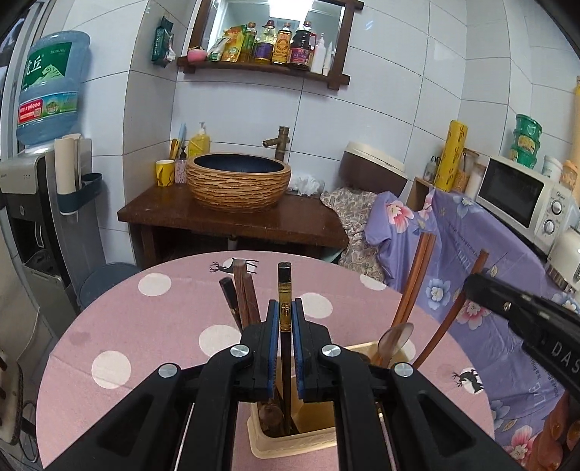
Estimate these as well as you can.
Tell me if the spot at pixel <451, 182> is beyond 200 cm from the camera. no
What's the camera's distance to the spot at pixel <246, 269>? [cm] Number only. 11.9
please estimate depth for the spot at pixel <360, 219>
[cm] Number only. 86.0
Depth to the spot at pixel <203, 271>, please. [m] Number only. 0.475
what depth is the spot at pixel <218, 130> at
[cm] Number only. 98.0
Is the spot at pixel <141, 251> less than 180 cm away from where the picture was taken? yes
